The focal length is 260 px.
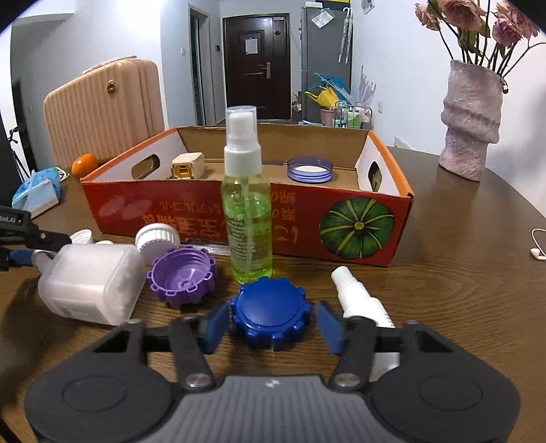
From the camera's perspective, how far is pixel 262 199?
0.519 ft

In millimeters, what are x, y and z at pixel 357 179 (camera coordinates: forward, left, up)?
(355, -125, 98)

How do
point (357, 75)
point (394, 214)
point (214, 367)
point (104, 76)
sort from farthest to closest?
point (357, 75), point (104, 76), point (394, 214), point (214, 367)

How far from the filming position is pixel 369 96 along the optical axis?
1736mm

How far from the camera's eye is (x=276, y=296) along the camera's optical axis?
16.8 cm

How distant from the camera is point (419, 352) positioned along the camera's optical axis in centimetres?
6.9

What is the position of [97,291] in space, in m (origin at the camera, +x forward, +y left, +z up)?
(0.143, 0.122, -0.032)

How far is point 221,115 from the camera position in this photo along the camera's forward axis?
13.484ft

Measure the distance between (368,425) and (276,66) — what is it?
4.88m

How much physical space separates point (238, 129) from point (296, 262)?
12.5 centimetres

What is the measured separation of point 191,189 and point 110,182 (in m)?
0.10

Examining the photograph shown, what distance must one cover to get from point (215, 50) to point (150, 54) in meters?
1.99

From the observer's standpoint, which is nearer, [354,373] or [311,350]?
[354,373]

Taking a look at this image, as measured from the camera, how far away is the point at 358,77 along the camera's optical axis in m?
2.01

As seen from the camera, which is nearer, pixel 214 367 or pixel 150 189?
pixel 214 367

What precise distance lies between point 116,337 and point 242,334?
0.09 metres

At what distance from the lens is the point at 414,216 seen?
0.28 meters

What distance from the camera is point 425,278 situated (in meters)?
0.20

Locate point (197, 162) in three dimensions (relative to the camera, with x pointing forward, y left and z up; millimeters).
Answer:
(355, 113, 123)

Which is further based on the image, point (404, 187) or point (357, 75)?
point (357, 75)

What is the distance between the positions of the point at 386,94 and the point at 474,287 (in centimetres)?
167.2

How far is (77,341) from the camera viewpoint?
147 mm

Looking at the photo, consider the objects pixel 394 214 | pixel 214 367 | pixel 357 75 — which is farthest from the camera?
pixel 357 75
